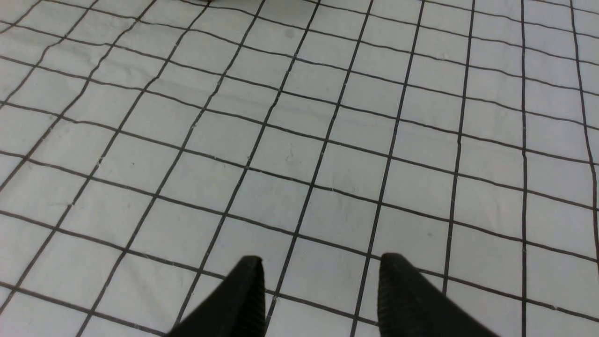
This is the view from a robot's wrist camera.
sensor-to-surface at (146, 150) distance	30.5cm
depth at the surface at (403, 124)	33.6cm
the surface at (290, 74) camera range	35.8cm
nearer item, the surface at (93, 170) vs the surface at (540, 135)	the surface at (93, 170)
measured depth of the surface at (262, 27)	38.6cm
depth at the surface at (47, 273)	25.3cm
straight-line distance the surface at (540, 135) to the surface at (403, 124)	10.9cm
